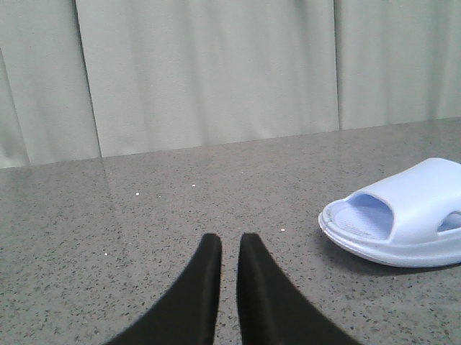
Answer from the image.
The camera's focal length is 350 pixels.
Prompt: how far left-right is the slipper at (400, 222) relative to the hand
(in mm) Leave out the unit. Use signs: + is left.
Response: -127

Prompt: Approach-axis distance from fingertips to the slipper at (400, 222), please. (in mm) Leave out the unit.
Response: 130

